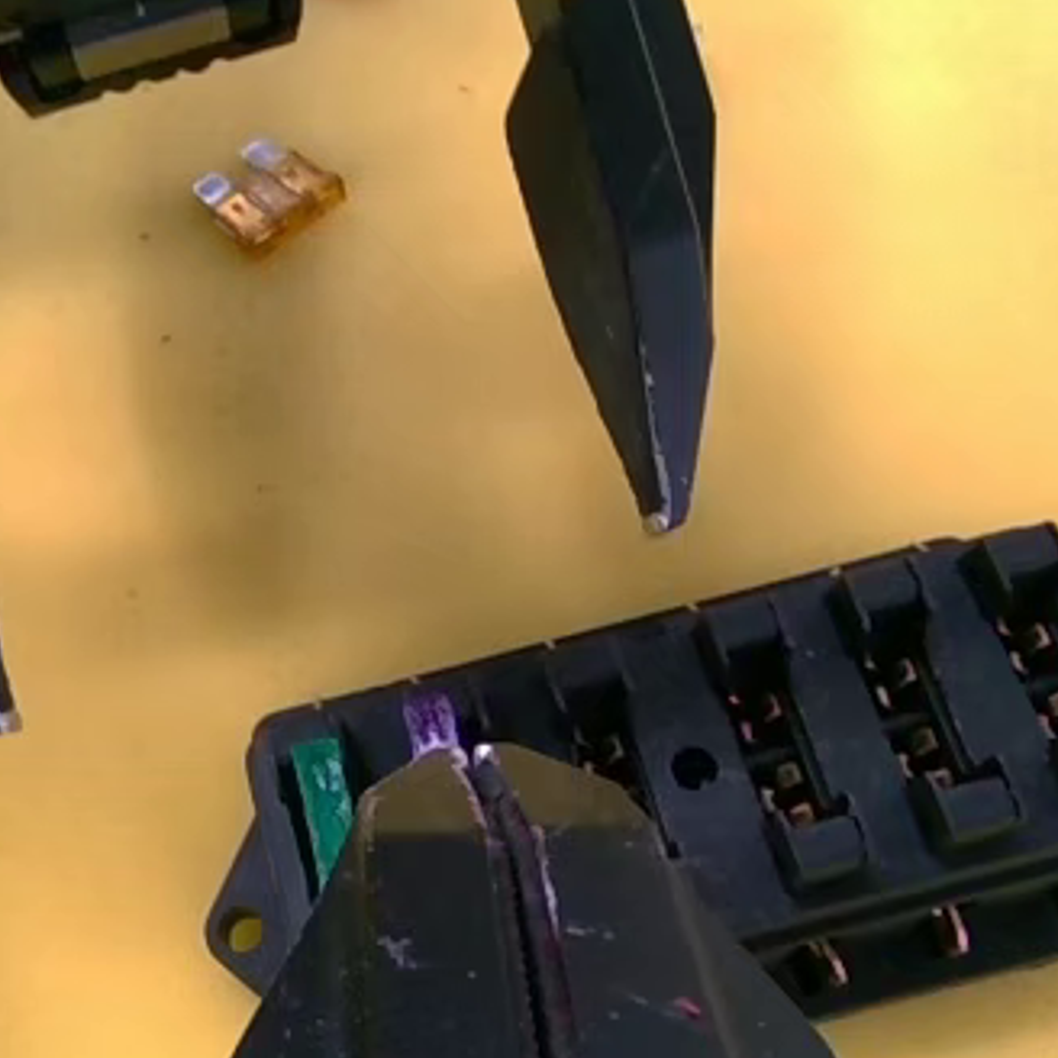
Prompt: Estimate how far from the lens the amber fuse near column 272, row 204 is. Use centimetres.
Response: Maybe 18.3 centimetres.

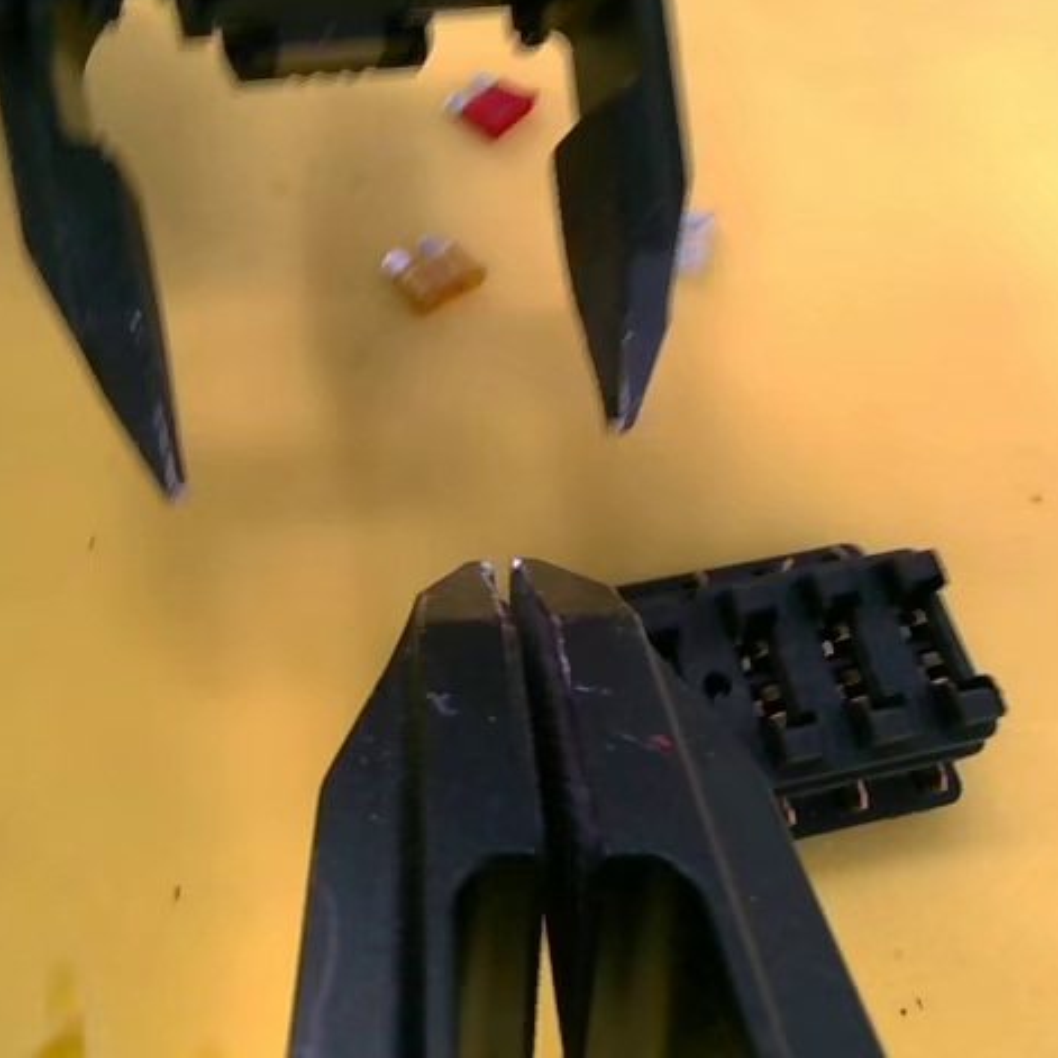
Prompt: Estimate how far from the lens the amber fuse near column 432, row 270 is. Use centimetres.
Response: Maybe 20.1 centimetres.

